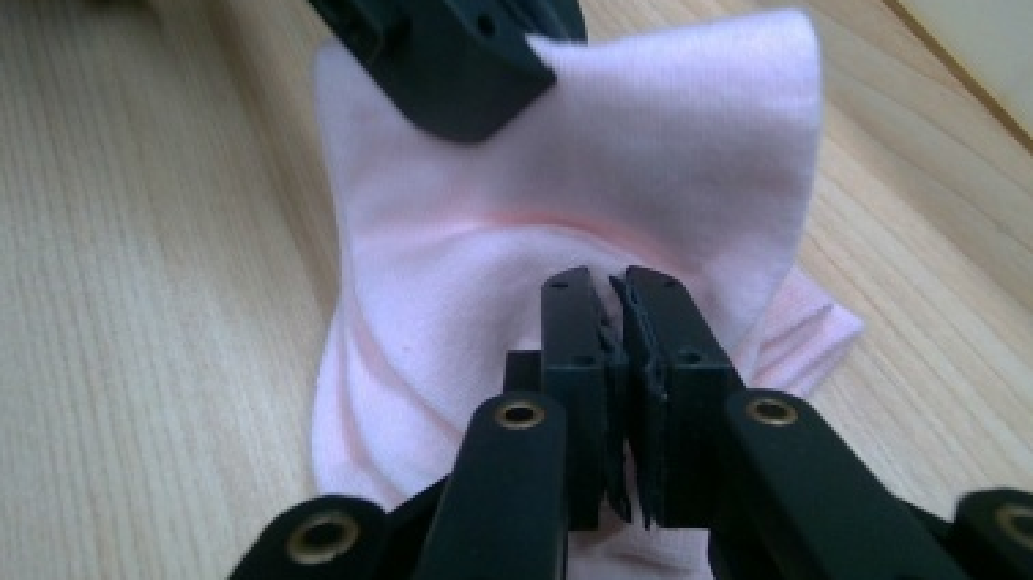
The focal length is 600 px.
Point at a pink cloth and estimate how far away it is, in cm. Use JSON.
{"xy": [649, 170], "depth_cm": 8.2}
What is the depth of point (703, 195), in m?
0.083
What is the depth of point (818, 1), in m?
0.179
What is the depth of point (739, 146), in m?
0.076
